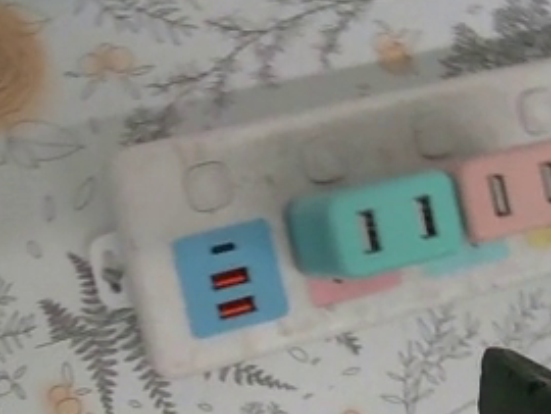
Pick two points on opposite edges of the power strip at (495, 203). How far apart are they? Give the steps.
Actual span ≈ 7.5 cm
Opposite edges: (468, 78), (513, 281)
Apparent span = √((513 − 468)² + (281 − 78)²) = 208 px
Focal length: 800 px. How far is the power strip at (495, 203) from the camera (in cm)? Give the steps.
Distance from the camera = focal length × actual span ÷ apparent span = 800 × 7.5 ÷ 208 = 28.8 cm
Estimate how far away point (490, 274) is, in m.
0.29
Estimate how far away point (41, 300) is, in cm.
28.4
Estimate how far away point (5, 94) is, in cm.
28.0
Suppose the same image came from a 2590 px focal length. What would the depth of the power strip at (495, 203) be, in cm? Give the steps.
Distance from the camera = focal length × actual span ÷ apparent span = 2590 × 7.5 ÷ 208 = 93.4 cm
